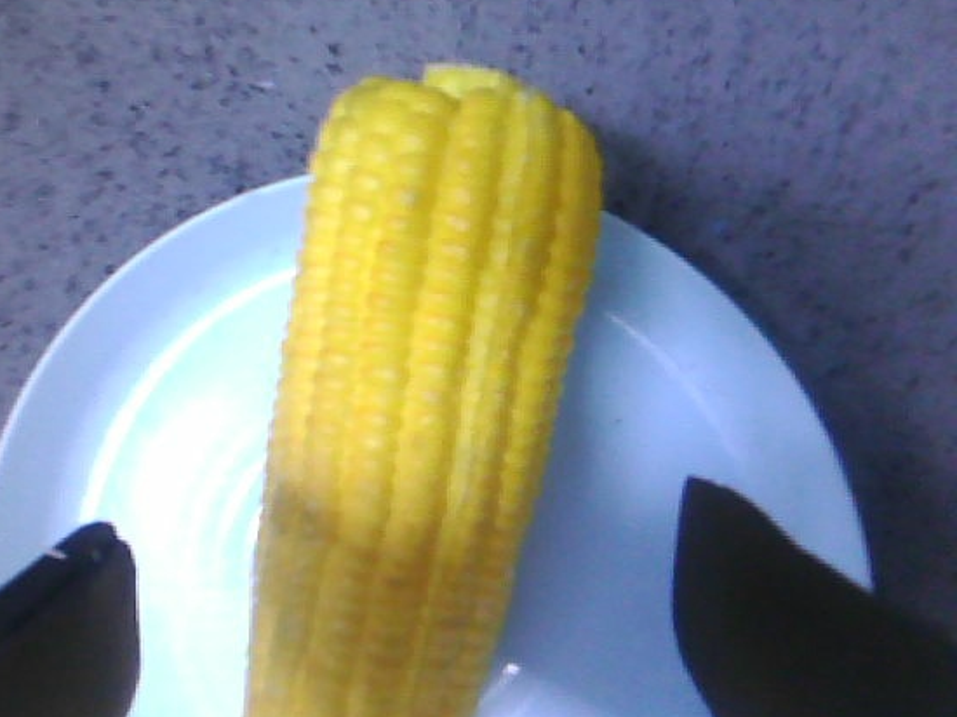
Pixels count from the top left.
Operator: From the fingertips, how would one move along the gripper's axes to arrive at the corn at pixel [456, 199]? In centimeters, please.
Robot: right: 0.6 cm; up: 4.5 cm; forward: 3.6 cm
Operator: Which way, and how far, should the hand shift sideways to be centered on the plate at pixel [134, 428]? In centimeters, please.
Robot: left: 6.3 cm
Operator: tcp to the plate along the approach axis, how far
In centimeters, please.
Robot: about 7.9 cm
